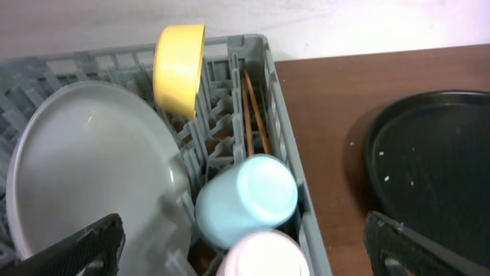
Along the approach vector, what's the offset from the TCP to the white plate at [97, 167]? roughly 10.2 cm
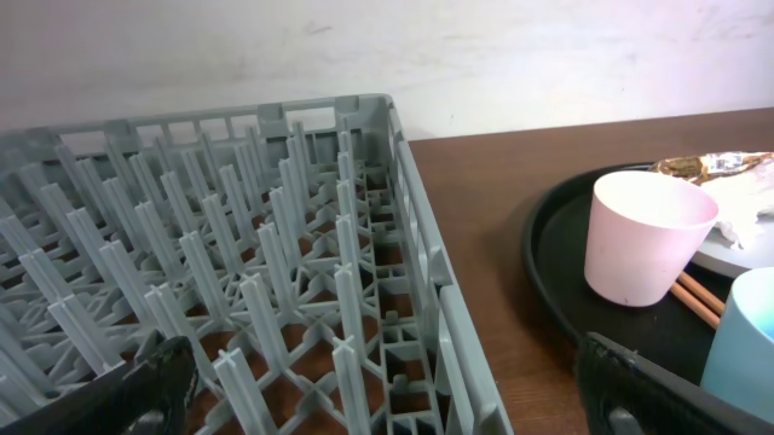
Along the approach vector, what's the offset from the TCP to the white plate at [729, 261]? roughly 21.0 cm
